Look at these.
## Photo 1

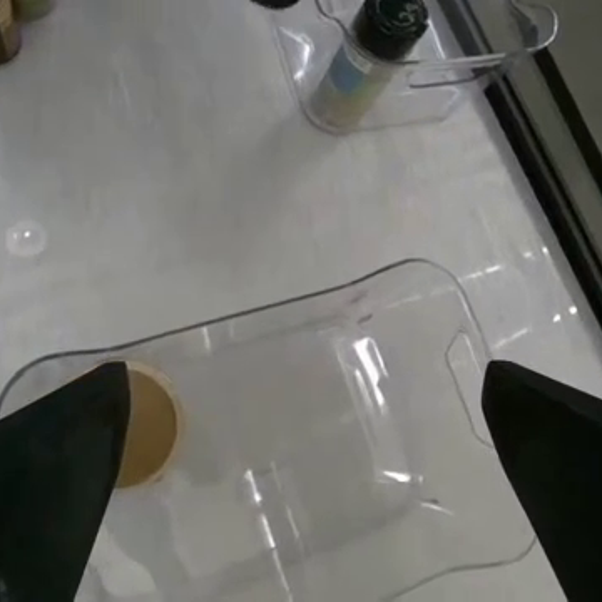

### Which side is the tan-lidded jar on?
left

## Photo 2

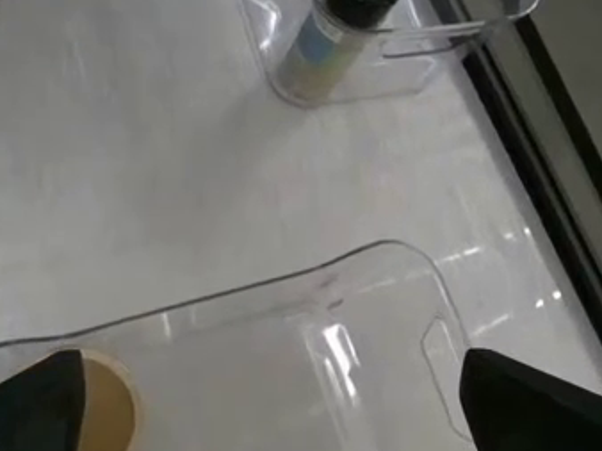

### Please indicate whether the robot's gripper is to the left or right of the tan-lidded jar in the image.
right

